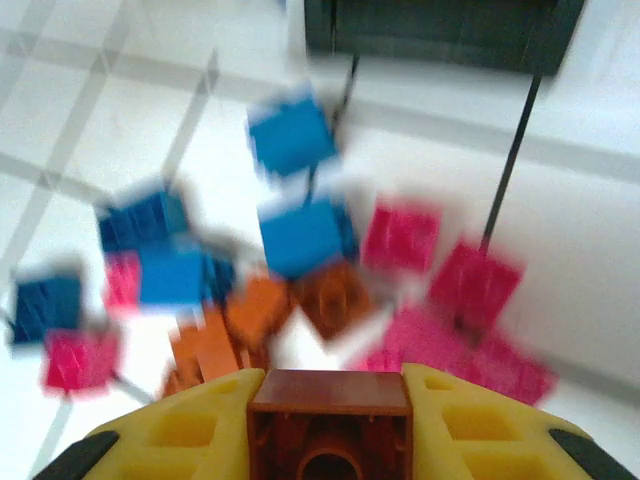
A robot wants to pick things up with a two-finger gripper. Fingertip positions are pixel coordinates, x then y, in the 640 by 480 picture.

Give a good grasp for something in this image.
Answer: [[251, 172], [351, 126]]

